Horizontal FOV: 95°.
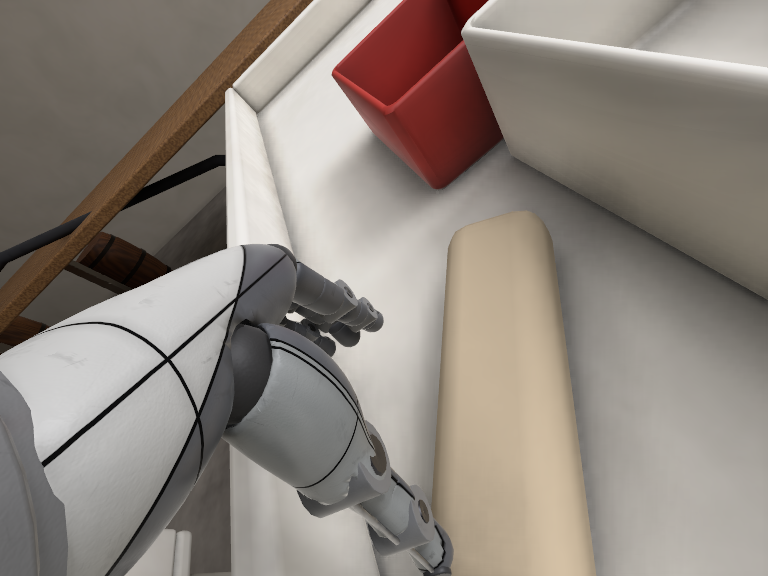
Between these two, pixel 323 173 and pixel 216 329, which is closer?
pixel 216 329

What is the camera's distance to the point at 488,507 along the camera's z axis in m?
0.153

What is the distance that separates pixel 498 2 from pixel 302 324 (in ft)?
0.844

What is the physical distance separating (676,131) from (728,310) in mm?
100

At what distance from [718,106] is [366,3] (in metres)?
1.057

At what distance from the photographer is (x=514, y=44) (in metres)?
0.203

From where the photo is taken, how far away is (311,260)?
0.436m

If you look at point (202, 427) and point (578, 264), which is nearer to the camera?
point (202, 427)

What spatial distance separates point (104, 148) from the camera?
10.187 ft

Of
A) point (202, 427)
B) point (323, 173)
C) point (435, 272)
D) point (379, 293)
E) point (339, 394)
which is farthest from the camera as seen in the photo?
point (323, 173)

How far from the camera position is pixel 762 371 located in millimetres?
163

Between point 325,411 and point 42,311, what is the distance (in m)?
5.225

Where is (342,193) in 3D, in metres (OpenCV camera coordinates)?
(-0.057, -0.129, 0.479)

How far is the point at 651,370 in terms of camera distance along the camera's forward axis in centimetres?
18.7

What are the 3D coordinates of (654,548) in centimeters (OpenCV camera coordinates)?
(11.9, 11.4, 15.4)

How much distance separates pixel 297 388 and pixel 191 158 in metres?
3.976

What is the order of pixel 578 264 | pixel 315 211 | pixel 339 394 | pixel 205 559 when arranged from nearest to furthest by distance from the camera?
1. pixel 339 394
2. pixel 578 264
3. pixel 315 211
4. pixel 205 559

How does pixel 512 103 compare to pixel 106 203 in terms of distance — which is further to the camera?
pixel 106 203

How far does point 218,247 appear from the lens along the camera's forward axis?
2.853 metres

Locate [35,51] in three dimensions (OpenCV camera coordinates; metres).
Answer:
(-2.589, -1.757, 2.610)

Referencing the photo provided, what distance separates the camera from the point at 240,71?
53.81 inches

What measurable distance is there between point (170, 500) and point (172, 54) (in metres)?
3.820

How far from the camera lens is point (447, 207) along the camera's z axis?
34.4 centimetres
